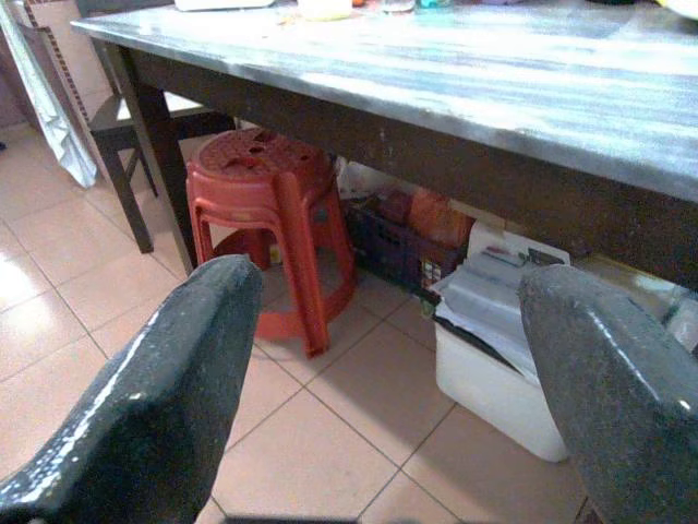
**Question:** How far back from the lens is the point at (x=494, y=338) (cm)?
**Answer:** Estimated at 76.6 cm.

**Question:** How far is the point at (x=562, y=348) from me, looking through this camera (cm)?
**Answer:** 8.3 cm, roughly.

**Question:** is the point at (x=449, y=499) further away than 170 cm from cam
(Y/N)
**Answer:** N

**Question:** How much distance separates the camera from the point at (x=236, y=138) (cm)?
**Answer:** It's roughly 98.1 cm from the lens.

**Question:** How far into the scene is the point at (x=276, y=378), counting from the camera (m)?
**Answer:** Around 1.010 m.

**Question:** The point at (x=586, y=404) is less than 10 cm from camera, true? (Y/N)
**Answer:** Y

